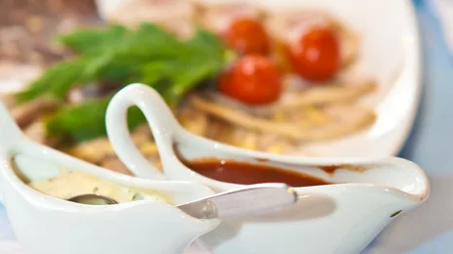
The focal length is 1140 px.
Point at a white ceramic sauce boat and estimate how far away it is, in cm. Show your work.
Location: (280, 236)
Edge pixels: (113, 146), (365, 245)
Size in the image = sqrt((365 - 113)**2 + (245 - 146)**2) = 271 px
Physical size ~ 10.6 cm
Depth = focal length * physical size / size in the image = 1140 * 10.6 / 271 = 44.6 cm
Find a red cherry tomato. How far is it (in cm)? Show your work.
Location: (251, 80)
Edge pixels: (218, 79), (281, 82)
Size in the image = sqrt((281 - 218)**2 + (82 - 79)**2) = 63 px
Physical size ~ 3.4 cm
Depth = focal length * physical size / size in the image = 1140 * 3.4 / 63 = 61.5 cm
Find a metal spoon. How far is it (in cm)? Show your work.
Location: (223, 201)
Edge pixels: (70, 201), (295, 199)
Size in the image = sqrt((295 - 70)**2 + (201 - 199)**2) = 225 px
Physical size ~ 8.1 cm
Depth = focal length * physical size / size in the image = 1140 * 8.1 / 225 = 41.0 cm
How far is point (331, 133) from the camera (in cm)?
59.1
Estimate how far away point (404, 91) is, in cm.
61.8
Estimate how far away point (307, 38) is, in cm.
65.8
